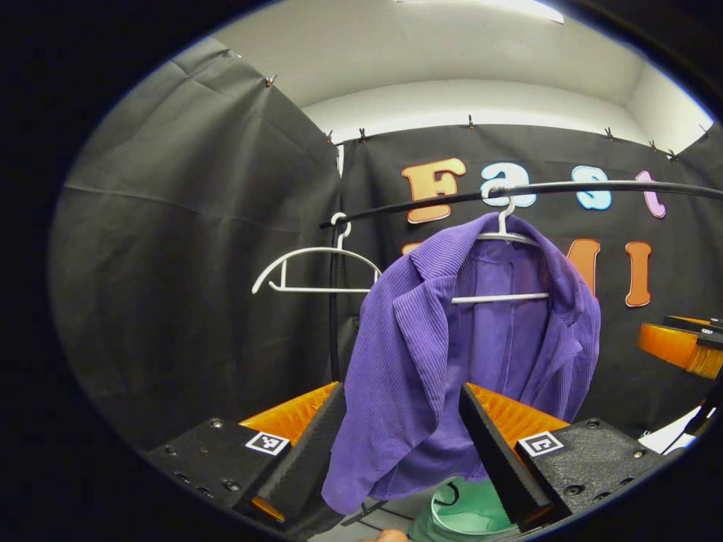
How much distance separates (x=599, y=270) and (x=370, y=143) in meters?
1.197

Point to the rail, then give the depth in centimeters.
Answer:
(527, 190), 26.6 centimeters

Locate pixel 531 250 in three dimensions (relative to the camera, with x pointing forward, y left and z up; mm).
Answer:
(286, -245, 36)

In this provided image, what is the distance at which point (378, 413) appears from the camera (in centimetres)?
23.3

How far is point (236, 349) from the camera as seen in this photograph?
514mm

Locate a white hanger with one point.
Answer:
(501, 297)

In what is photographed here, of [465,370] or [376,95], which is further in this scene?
[376,95]

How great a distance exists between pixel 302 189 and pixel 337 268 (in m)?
0.461

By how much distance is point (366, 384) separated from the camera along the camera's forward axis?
0.245m

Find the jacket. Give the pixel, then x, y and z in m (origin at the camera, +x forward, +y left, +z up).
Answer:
(444, 361), at (0.228, -0.085, -0.110)

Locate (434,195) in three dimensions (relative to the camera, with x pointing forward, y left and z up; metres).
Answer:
(0.884, -0.279, 0.345)

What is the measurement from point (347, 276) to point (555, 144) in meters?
1.167

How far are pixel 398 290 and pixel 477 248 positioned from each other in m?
0.128

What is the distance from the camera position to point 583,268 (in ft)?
1.948

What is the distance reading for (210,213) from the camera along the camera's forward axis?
47.2 centimetres

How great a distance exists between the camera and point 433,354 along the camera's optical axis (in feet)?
0.734

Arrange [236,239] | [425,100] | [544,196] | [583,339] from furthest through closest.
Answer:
[425,100] → [544,196] → [236,239] → [583,339]

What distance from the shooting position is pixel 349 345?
3.214 ft

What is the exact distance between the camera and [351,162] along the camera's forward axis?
1.062 meters

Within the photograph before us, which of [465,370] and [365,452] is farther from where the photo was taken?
[465,370]
